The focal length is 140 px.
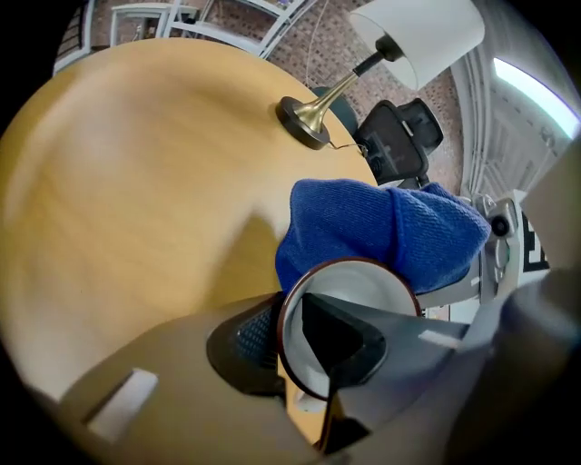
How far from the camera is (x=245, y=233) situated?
127mm

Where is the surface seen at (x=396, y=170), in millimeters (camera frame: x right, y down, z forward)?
(636, -358, 685)

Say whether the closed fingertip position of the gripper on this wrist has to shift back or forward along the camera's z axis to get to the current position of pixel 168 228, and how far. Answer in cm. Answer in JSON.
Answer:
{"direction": "back", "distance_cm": 2.4}

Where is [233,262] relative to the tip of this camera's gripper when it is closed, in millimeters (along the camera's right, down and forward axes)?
(-59, -23, 3)

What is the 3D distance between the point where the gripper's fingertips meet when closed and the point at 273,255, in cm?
4.7

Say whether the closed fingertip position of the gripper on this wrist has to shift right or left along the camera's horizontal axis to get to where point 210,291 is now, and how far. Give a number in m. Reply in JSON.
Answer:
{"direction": "left", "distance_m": 0.074}

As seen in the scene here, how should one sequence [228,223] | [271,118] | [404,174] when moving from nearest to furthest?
1. [228,223]
2. [271,118]
3. [404,174]

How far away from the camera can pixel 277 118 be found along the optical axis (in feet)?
0.689

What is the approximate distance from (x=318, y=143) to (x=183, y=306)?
1.002 feet

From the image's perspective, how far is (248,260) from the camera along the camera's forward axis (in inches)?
4.79

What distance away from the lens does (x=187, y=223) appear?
97mm

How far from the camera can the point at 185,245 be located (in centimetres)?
9.2

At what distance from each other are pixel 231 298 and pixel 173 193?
0.102 m

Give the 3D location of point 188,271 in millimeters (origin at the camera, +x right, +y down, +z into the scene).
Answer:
(-80, 33, 89)

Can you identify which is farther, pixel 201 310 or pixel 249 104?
pixel 249 104

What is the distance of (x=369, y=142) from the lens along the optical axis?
2.409ft

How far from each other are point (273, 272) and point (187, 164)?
0.137m

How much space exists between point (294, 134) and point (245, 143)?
0.355 ft

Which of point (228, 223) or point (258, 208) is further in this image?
point (258, 208)

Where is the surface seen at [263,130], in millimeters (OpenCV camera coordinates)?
(-44, -150, 180)

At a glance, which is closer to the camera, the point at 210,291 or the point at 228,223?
the point at 210,291

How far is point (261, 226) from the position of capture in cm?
13.9

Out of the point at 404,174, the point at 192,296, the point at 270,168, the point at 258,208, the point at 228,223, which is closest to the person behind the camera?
the point at 192,296

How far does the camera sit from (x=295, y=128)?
209 millimetres

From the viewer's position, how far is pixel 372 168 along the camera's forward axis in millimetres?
802

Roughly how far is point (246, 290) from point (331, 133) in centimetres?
43.9
